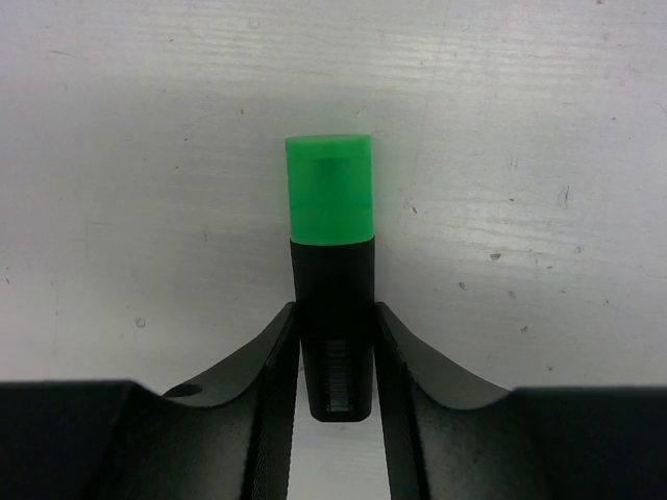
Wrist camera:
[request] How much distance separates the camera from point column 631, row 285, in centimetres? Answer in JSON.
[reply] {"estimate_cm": 14.3}
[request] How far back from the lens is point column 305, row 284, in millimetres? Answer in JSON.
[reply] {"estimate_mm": 132}
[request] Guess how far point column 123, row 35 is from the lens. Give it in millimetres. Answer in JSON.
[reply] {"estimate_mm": 125}
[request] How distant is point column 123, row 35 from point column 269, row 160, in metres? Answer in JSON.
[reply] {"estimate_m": 0.058}
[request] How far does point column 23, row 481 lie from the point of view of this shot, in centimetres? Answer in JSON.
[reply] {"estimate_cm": 3.0}
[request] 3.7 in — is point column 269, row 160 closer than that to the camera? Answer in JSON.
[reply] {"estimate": false}
